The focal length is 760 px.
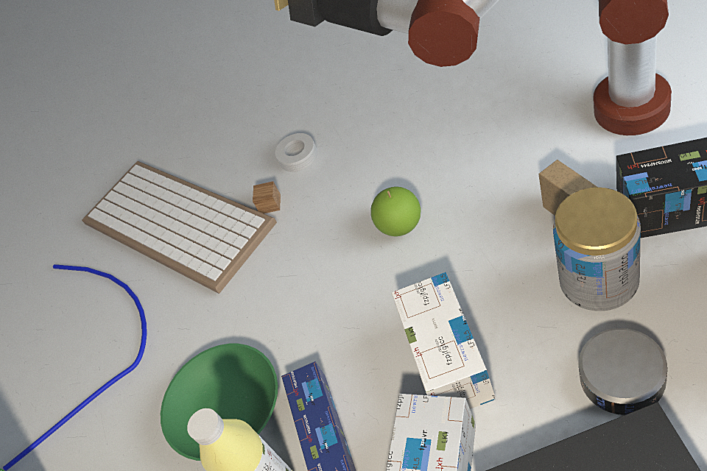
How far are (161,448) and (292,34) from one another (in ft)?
2.451

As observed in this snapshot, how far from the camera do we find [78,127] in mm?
1335

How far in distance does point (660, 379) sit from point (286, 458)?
40.3cm

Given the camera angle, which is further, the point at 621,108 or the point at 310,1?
the point at 621,108

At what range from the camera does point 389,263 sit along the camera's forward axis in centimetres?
96.5

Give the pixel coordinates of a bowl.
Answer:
(220, 389)

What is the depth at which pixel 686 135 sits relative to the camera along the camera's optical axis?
95.5cm

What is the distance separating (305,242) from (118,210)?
1.041 feet

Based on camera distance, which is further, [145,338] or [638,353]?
[145,338]

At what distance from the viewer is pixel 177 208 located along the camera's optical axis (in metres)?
1.112

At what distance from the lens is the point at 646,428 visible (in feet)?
2.259

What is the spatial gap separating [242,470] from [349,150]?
0.536 metres

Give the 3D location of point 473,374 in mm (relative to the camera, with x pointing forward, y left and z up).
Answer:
(763, -120, -141)

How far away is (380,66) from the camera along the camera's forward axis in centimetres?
120.3

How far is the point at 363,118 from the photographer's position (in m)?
1.142

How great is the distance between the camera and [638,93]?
0.943 metres

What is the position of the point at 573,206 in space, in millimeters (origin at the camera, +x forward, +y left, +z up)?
(789, -229, 30)
